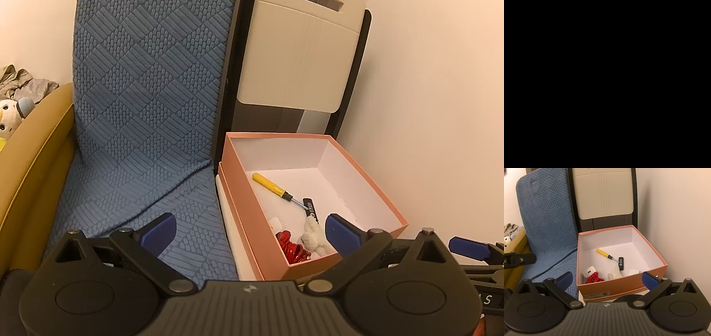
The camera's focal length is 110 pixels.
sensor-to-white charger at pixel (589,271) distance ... 0.468 m.
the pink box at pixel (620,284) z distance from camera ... 0.308 m.
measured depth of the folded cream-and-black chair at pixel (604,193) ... 0.460 m.
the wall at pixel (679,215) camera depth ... 0.401 m.
